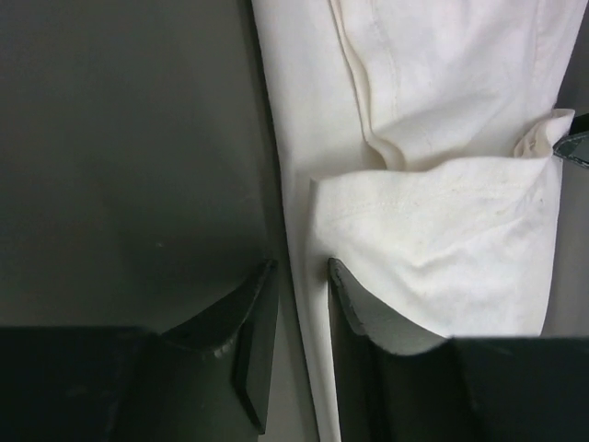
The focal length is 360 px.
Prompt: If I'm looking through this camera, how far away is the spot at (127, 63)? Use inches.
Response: 4.1

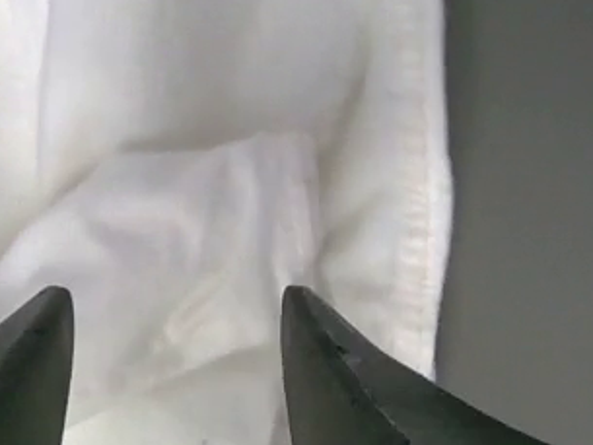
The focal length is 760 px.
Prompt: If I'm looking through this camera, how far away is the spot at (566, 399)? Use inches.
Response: 9.4

